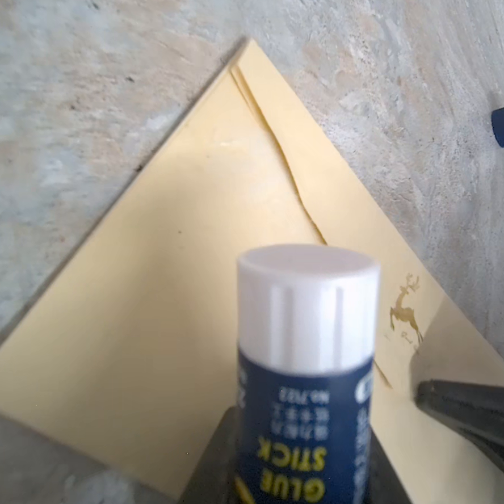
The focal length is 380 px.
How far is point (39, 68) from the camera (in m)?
0.084
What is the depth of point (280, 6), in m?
0.140
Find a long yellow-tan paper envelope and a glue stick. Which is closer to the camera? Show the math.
Long yellow-tan paper envelope: at (112, 370), depth ≈ 8.3 cm
Glue stick: at (309, 290), depth ≈ 5.7 cm
Comparison: 5.7 < 8.3
Closer: glue stick
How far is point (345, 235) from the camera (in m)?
0.139
